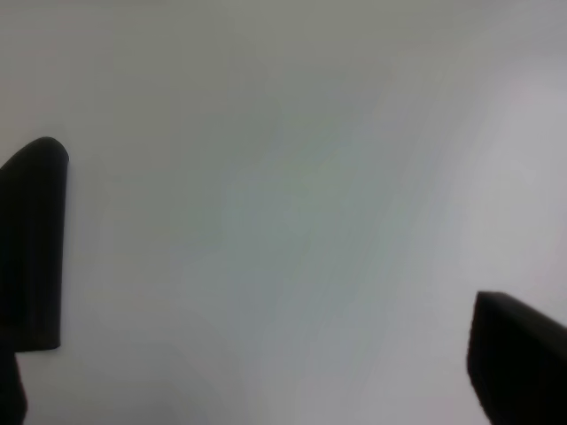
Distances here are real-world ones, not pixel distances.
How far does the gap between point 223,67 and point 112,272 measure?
22.7 centimetres

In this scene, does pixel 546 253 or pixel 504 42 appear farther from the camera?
pixel 504 42

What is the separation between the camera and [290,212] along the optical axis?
1.434ft

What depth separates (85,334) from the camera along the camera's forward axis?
38.5 cm

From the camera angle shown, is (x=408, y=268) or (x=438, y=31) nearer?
(x=408, y=268)

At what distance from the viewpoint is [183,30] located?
54.2 cm

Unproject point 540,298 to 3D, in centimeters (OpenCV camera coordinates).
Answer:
(18.0, 5.4, 39.2)

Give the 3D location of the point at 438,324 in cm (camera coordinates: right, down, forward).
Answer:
(10.5, 7.1, 38.3)

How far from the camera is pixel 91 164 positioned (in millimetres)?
465

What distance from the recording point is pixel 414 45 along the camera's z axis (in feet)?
1.755

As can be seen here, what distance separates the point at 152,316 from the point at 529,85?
0.391 m

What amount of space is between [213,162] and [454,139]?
211mm

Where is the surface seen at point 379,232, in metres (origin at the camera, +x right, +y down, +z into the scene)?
(0.071, 0.007, 0.426)

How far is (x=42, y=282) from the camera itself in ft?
1.288

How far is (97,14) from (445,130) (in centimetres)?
35.8

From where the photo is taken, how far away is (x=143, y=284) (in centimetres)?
40.5

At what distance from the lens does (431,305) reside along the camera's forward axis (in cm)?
39.2

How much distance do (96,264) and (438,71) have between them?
353 mm

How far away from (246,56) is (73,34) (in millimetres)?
169

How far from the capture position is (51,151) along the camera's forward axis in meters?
0.448

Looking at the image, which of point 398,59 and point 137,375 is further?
point 398,59
